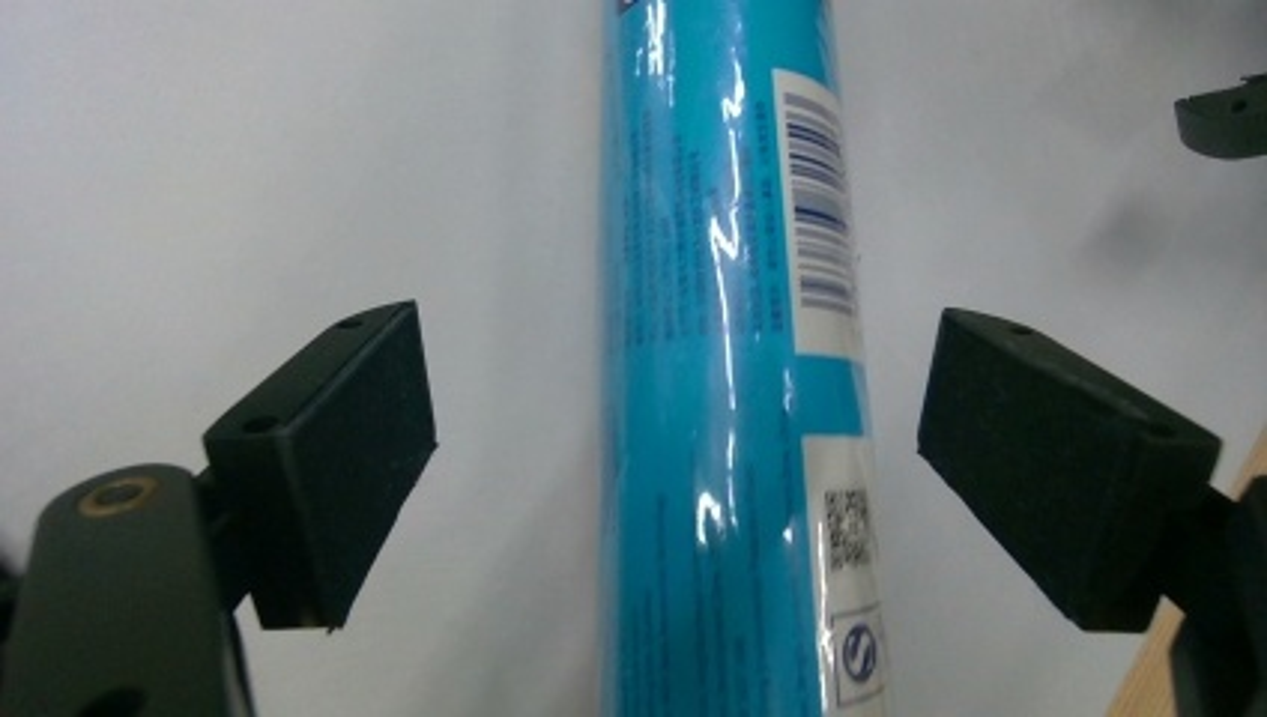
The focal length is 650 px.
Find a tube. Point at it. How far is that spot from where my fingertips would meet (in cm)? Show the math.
Where the fingertips would meet: at (691, 370), depth ~ 11.2 cm
Tube: at (733, 371), depth ~ 12.1 cm
Forward = object depth - fingertip depth = 12.1 - 11.2 = 0.9 cm
Right of the fingertips ~ 0.9 cm
Down from the fingertips ~ 0.0 cm
Distance = sqrt(forward**2 + right**2 + down**2) = sqrt(0.9**2 + 0.9**2 + 0.0**2) = 1.3 cm
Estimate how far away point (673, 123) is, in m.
0.133
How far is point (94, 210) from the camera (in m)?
0.187
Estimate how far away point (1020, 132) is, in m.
0.195
